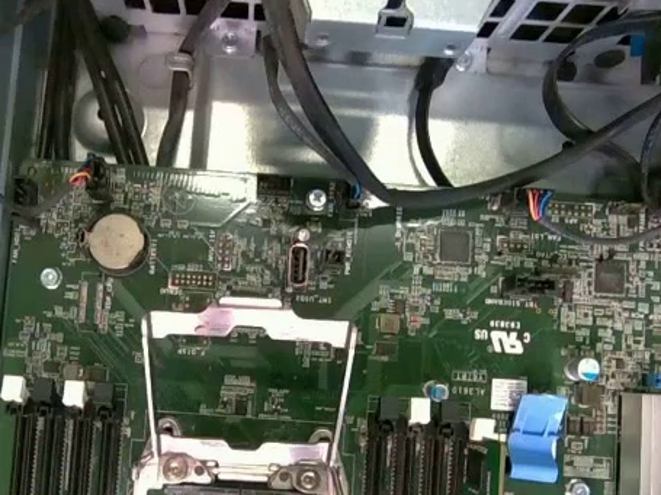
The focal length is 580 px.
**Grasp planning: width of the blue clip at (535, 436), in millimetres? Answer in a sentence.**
The breadth of the blue clip at (535, 436) is about 18 mm.

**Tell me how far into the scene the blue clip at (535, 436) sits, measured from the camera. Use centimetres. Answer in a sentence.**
Seen from the camera, the blue clip at (535, 436) lies at a depth of 20.3 cm.

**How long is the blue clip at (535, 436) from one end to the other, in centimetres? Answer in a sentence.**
Judging from the image, the blue clip at (535, 436) is about 3.1 cm long.

